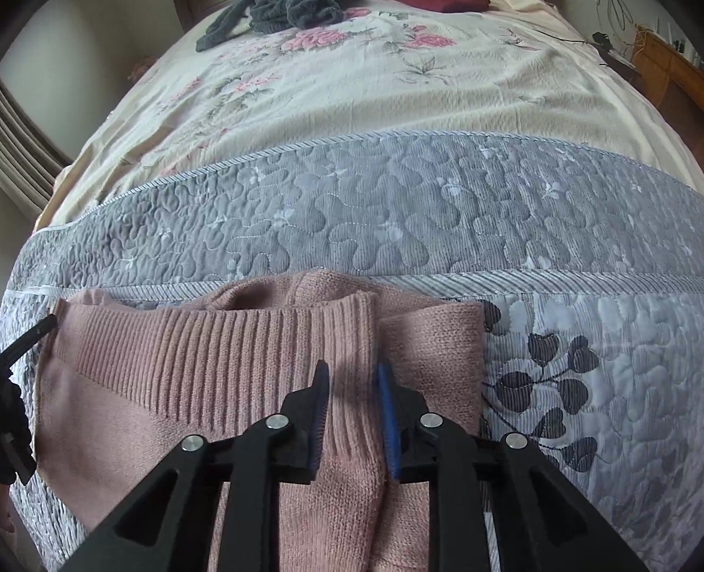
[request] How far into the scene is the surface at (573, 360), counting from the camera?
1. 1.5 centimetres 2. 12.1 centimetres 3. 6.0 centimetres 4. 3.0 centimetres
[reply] 2. 12.1 centimetres
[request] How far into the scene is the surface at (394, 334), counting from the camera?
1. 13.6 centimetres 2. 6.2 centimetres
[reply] 1. 13.6 centimetres
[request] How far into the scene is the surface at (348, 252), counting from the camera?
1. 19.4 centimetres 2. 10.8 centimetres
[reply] 1. 19.4 centimetres
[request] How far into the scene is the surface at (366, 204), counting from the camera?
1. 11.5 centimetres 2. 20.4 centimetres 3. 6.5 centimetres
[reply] 2. 20.4 centimetres
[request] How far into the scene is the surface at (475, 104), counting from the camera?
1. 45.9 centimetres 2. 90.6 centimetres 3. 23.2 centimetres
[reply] 3. 23.2 centimetres
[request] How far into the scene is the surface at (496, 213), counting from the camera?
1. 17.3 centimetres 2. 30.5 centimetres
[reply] 1. 17.3 centimetres
